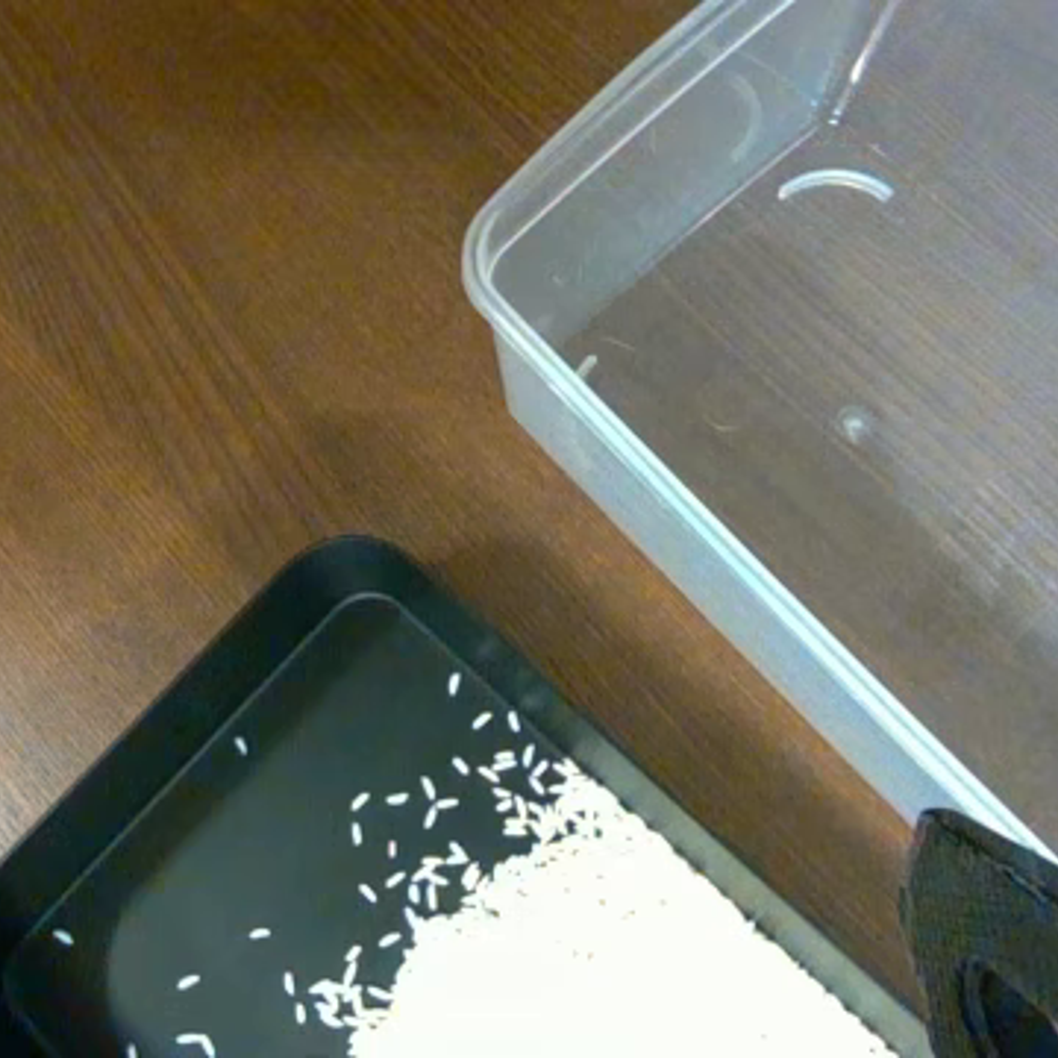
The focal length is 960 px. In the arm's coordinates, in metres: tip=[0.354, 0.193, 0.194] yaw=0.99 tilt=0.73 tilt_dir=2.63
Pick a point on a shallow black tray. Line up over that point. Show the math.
Shallow black tray: pixel (189, 850)
Where the gripper would land: (483, 818)
Offset right in the picture ≈ -0.089 m
Offset up in the picture ≈ -0.010 m
Picture right, in the arm's axes = (cos(yaw), sin(yaw)) = (cos(0.99), sin(0.99)) = (0.549, 0.836)
Picture up, in the arm's axes = (-sin(yaw), cos(yaw)) = (-0.836, 0.549)
Move = offset right * picture right + offset up * picture up = -0.089 * (0.549, 0.836) + (-0.010) * (-0.836, 0.549) = (-0.041, -0.080) m
New position = tip + move = (0.354, 0.193) + (-0.041, -0.080) = (0.313, 0.113) m
Length of the move = sqrt((-0.041)^2 + (-0.080)^2) = 0.090 m
Already lined up (within 0.02 m)? 0.090 >= 0.02, so no
